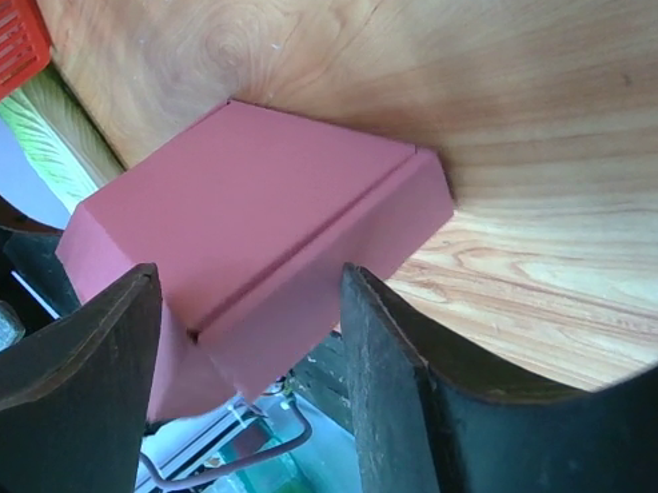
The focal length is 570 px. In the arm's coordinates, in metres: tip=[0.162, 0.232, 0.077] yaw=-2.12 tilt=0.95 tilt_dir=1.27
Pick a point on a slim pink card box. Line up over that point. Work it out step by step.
Slim pink card box: pixel (276, 195)
Where the gripper would land: (235, 274)
Gap right in the picture ≈ -0.017 m (measured parallel to the ground, though from here the point appears right of the landing spot)
Gap up in the picture ≈ -0.009 m (measured parallel to the ground, though from here the point appears above the landing spot)
Picture right, in the arm's axes = (cos(yaw), sin(yaw)) = (cos(-2.12), sin(-2.12)) = (-0.522, -0.853)
Picture up, in the arm's axes = (-sin(yaw), cos(yaw)) = (0.853, -0.522)
Move = gap right · picture right + gap up · picture up = -0.017 · (-0.522, -0.853) + (-0.009) · (0.853, -0.522) = (0.001, 0.019) m
New position = tip + move = (0.162, 0.232) + (0.001, 0.019) = (0.163, 0.251) m
Length of the move = √(0.001² + 0.019²) = 0.019 m
Already lined up (within 0.02 m)? 0.019 < 0.02, so yes
